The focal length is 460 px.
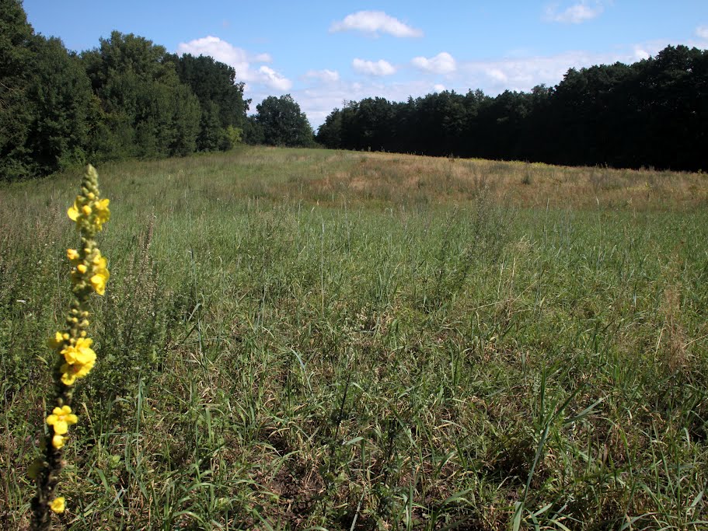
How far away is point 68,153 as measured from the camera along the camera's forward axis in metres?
24.1

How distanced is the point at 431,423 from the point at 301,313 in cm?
140

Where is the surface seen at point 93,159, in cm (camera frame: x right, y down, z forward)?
(-1454, -590, 2551)

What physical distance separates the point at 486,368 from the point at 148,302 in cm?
207

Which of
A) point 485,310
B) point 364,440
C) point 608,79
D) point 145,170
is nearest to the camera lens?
point 364,440

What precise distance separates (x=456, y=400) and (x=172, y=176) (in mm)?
18285

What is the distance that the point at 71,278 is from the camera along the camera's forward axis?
1.20m

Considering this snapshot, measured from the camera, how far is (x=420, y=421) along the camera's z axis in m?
2.35

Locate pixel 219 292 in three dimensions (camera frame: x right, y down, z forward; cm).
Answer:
(-109, 22, 372)

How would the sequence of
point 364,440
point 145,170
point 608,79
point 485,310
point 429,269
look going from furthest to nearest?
point 608,79
point 145,170
point 429,269
point 485,310
point 364,440

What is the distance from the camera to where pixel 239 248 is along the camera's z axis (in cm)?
500

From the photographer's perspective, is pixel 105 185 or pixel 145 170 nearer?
pixel 105 185

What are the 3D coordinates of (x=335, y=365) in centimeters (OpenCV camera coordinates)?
(-12, 64, 294)

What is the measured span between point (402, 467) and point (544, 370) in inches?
34.4

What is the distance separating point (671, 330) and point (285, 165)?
2345cm

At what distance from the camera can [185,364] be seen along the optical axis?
2837 millimetres

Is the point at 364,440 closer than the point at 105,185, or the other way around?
the point at 364,440

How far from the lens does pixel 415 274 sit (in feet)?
13.5

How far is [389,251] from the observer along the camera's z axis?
4646 millimetres

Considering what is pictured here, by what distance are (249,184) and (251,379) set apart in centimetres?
1443

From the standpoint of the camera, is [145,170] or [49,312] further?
[145,170]

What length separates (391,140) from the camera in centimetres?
7366

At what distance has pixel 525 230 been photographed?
7.01 metres
